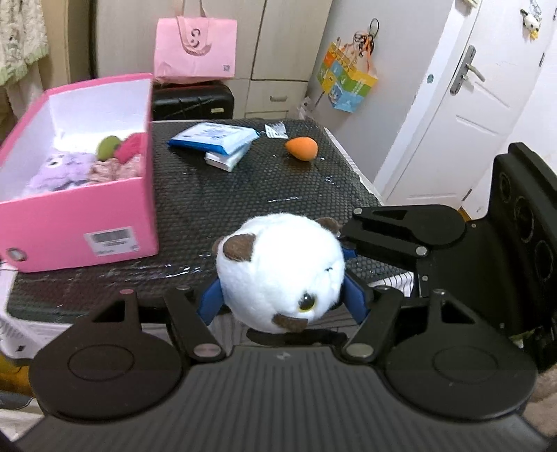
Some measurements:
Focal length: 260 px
**Question:** Determine whether the egg-shaped orange sponge seen at <302, 148> is wider than 40mm.
**Answer:** Yes.

**Question:** How wide do my fingers need to spread to hold the round white plush seen at <279, 271>? Answer in a sentence.
**Answer:** To fit around the round white plush seen at <279, 271>, the fingers should spread 66mm.

**Question:** closer one? the round white plush seen at <279, 271> / the black table seen at <223, 202>
Answer in a sentence.
**Answer:** Checking the round white plush seen at <279, 271> against the black table seen at <223, 202>, the one with less depth is the round white plush.

**Question:** Compare the green ball seen at <108, 146> with the purple plush seen at <59, 170>: which one is closer to the camera? Answer in a sentence.
**Answer:** Of the purple plush seen at <59, 170> and the green ball seen at <108, 146>, the one nearer the lens is the purple plush.

**Question:** Which of the egg-shaped orange sponge seen at <302, 148> and the pink box seen at <115, 209> is the camera farther from? Answer in a sentence.
**Answer:** Between the pink box seen at <115, 209> and the egg-shaped orange sponge seen at <302, 148>, the one that lies farther from the camera is the egg-shaped orange sponge.

